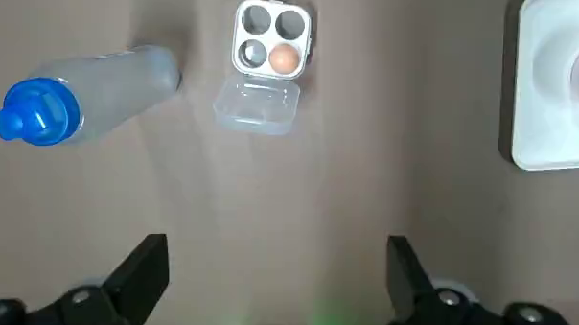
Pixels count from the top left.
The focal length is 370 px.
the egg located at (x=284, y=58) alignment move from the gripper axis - left: 0.7 inches / up: 3.5 inches
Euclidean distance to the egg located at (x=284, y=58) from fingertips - 14.5 inches
